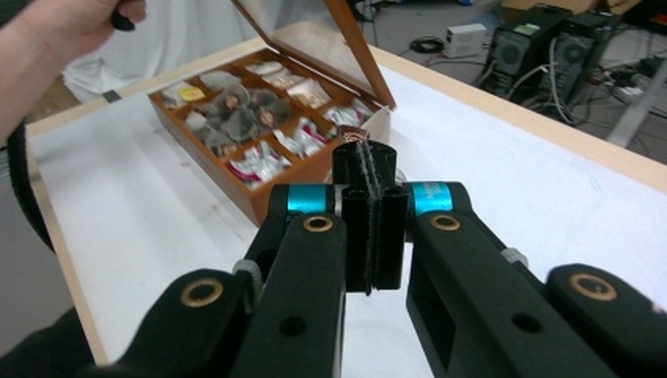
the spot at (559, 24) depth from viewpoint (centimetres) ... 143.5
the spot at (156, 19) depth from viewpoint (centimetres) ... 151.6
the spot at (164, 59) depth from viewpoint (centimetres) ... 162.0
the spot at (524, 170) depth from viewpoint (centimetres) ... 39.4
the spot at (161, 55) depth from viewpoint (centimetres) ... 160.7
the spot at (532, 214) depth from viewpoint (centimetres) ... 35.1
